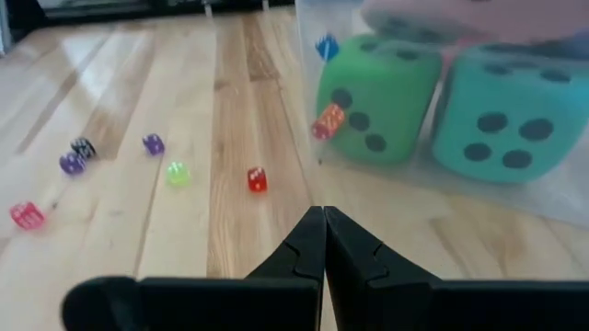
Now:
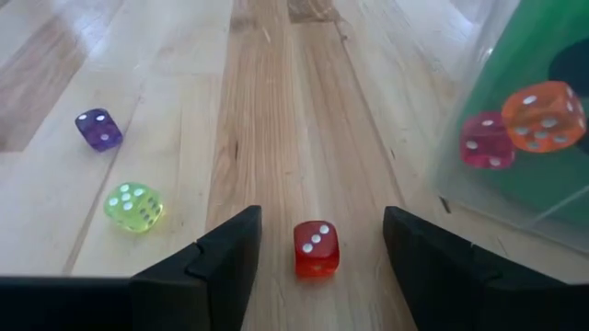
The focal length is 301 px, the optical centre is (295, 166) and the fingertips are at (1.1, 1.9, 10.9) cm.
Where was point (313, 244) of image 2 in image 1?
[254, 174]
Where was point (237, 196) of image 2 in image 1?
[224, 168]
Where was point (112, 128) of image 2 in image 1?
[159, 142]
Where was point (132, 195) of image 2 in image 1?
[177, 165]
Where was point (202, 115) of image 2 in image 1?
[203, 135]
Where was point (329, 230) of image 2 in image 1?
[261, 169]
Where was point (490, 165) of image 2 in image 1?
[322, 138]
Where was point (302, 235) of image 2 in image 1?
[250, 173]
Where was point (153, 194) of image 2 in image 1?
[185, 166]
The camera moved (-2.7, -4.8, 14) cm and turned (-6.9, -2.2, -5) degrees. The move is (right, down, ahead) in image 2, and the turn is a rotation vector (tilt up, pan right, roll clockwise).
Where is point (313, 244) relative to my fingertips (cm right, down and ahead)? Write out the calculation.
In image 1: (254, 174)
Lens distortion: small
Corrected for the turn = (254, 174) rotated by (6.9, 2.2, 5) degrees = (267, 135)
Shift in y = 135 - 244 = -109 px
Pixels from centre = 135 - 166 = -31 px
Depth = (focal length * move down - pixels from centre * move ahead) / shift = (301 * (-4.8) - (-31) * 14) / (-109) = (-1444.8 - (-434)) / (-109) = -1010.8 / (-109) = 9.3 cm
Right of the camera = (x - centre x) * depth / focal length = (313 - 295) * 9.3 / 301 = 0.6 cm
Down from the camera = (y - centre y) * depth / focal length = (244 - 166) * 9.3 / 301 = 2.4 cm
Offset = (right, down, depth) - fingertips = (0.6, 2.4, 9.3) - (1.1, 1.9, 10.9) = (-0.5, 0.5, -1.6) cm
Is that point where the fingertips would close? yes
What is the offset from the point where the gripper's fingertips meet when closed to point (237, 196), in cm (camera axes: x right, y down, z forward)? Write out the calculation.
In image 1: (224, 168)
Lens distortion: small
Corrected for the turn = (224, 168) rotated by (6.9, 2.2, 5) degrees = (237, 126)
Shift in y = 126 - 196 = -70 px
Pixels from centre = 126 - 166 = -40 px
Depth = (focal length * move down - pixels from centre * move ahead) / shift = (301 * (-4.8) - (-40) * 14) / (-70) = (-1444.8 - (-560)) / (-70) = -884.8 / (-70) = 12.6 cm
Right of the camera = (x - centre x) * depth / focal length = (237 - 295) * 12.6 / 301 = -2.4 cm
Down from the camera = (y - centre y) * depth / focal length = (196 - 166) * 12.6 / 301 = 1.3 cm
Offset = (right, down, depth) - fingertips = (-2.4, 1.3, 12.6) - (1.1, 1.9, 10.9) = (-3.5, -0.6, 1.7) cm
Is that point where the fingertips would close? no
